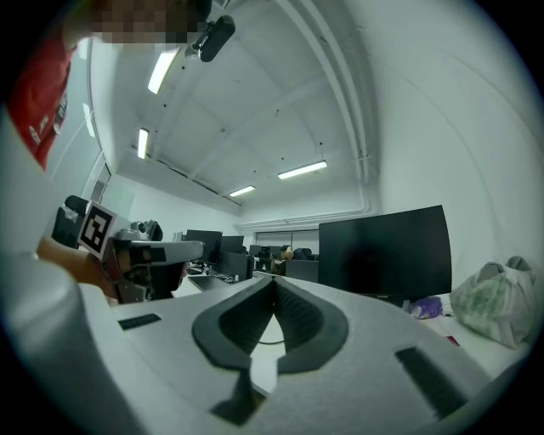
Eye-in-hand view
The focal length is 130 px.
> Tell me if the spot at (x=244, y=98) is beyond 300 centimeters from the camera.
No.
